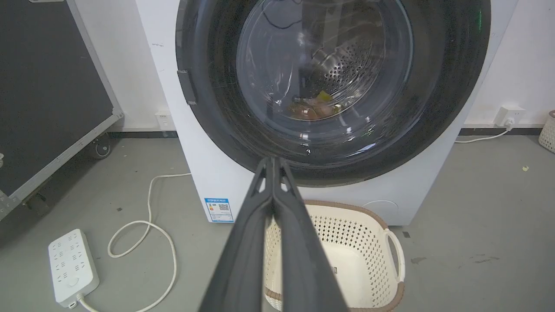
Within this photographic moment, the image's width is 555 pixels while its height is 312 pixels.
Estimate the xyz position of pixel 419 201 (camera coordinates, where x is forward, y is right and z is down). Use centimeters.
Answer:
(55.3, 38.1, 13.4)

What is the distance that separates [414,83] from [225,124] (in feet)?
1.153

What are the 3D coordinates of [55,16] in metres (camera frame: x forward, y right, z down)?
(0.715, -0.811, -0.498)

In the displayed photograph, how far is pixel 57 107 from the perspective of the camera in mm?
759

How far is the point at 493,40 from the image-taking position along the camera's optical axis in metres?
0.325

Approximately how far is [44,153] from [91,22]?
0.566m

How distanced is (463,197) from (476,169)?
0.212 metres

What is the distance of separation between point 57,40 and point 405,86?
1.150 meters

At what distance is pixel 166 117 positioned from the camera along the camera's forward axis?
3.490ft

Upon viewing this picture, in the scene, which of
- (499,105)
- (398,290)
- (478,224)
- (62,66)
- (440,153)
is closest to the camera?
(398,290)

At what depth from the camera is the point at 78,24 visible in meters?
0.809

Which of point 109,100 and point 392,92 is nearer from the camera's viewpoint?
point 392,92

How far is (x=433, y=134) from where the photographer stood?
38.0 centimetres

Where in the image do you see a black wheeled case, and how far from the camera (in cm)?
(47, 87), 71.7 cm

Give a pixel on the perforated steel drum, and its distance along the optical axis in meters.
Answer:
(342,69), 0.403 meters

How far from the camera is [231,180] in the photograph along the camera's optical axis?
54.8 centimetres

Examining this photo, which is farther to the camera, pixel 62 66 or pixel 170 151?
pixel 170 151

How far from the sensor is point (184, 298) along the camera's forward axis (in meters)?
0.518

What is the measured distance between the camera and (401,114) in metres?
0.383
